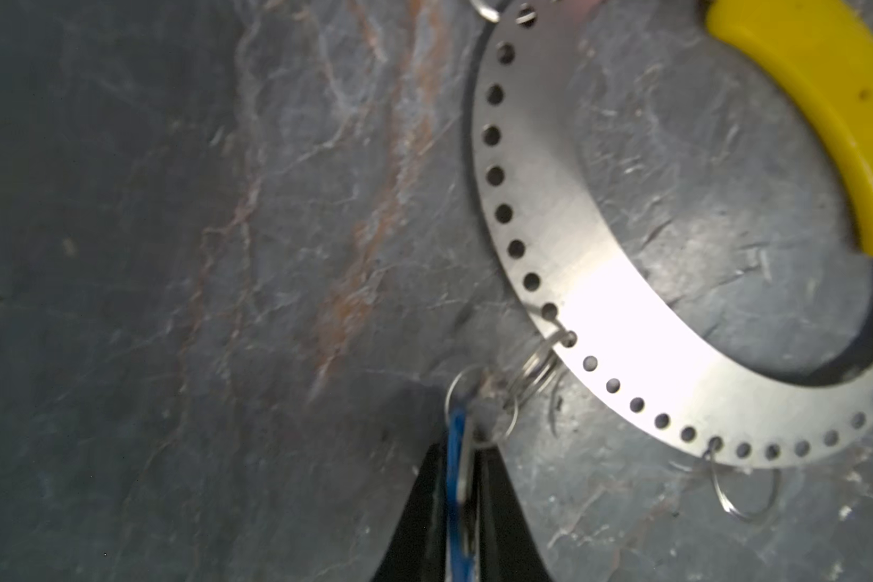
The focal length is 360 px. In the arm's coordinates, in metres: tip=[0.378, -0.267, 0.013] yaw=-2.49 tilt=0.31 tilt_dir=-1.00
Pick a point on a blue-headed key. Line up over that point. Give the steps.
Blue-headed key: pixel (455, 431)
Where the gripper would land: (458, 468)
Offset right in the picture ~ -0.001 m
Offset up in the picture ~ 0.009 m
Picture right, in the arm's axes = (cos(yaw), sin(yaw)) = (cos(-2.49), sin(-2.49)) = (-0.795, -0.606)
Picture up, in the arm's axes = (-sin(yaw), cos(yaw)) = (0.606, -0.795)
Move = offset right * picture right + offset up * picture up = -0.001 * (-0.795, -0.606) + 0.009 * (0.606, -0.795) = (0.006, -0.007) m
New position = tip + move = (0.378, -0.267) + (0.006, -0.007) = (0.384, -0.274) m
Distance to move = sqrt(0.006**2 + (-0.007)**2) = 0.009 m
Already lined up (within 0.02 m)? 0.009 < 0.02, so yes
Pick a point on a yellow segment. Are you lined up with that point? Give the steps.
Yellow segment: pixel (828, 98)
Where the gripper would land: (458, 468)
Offset right in the picture ~ 0.084 m
Offset up in the picture ~ 0.087 m
Picture right, in the arm's axes = (cos(yaw), sin(yaw)) = (cos(-2.49), sin(-2.49)) = (-0.795, -0.606)
Picture up, in the arm's axes = (-sin(yaw), cos(yaw)) = (0.606, -0.795)
Move = offset right * picture right + offset up * picture up = 0.084 * (-0.795, -0.606) + 0.087 * (0.606, -0.795) = (-0.014, -0.120) m
New position = tip + move = (0.378, -0.267) + (-0.014, -0.120) = (0.364, -0.387) m
Distance to move = sqrt((-0.014)**2 + (-0.120)**2) = 0.121 m
Lined up (within 0.02 m)? 0.121 >= 0.02, so no
